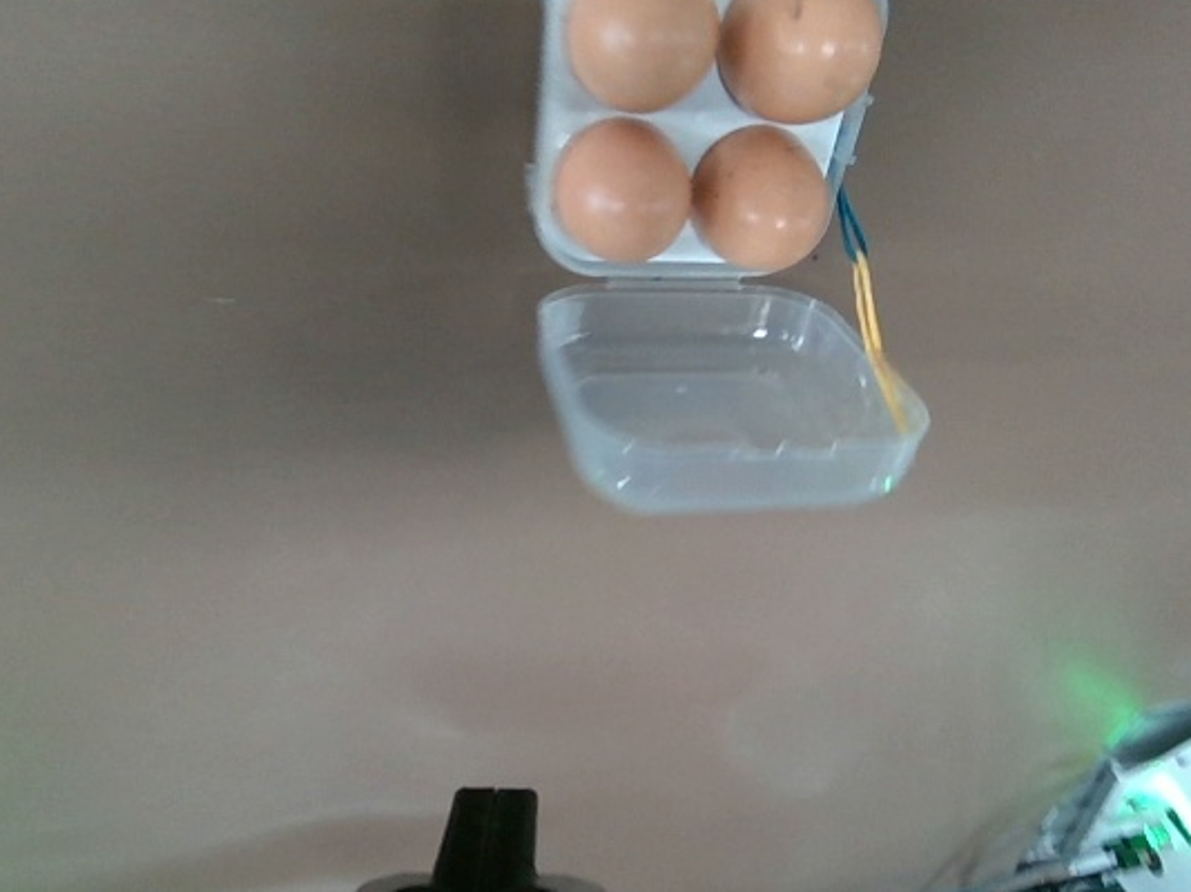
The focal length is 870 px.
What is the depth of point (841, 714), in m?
0.574
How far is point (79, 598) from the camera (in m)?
0.395
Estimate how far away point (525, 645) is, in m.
0.471
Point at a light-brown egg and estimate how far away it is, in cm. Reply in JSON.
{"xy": [761, 192], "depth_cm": 27.0}
